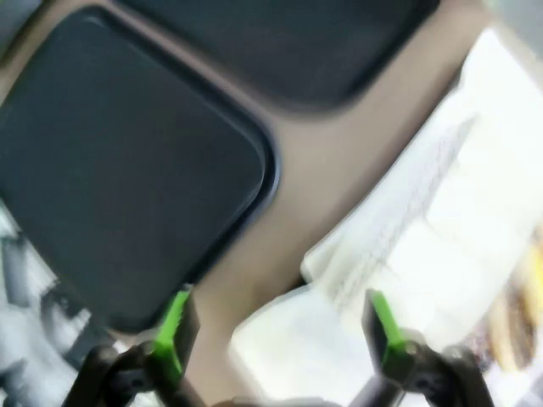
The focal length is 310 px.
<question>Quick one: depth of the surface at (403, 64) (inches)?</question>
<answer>approx. 9.2 inches</answer>
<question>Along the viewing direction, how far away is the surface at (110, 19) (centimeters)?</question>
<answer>approx. 26.8 centimeters</answer>
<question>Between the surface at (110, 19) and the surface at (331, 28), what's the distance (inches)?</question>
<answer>approx. 9.4 inches</answer>
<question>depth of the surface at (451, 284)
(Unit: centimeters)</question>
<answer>approx. 20.8 centimeters</answer>
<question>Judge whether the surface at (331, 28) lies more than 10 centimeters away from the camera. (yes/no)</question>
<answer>yes</answer>
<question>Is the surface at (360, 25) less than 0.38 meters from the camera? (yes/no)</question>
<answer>yes</answer>
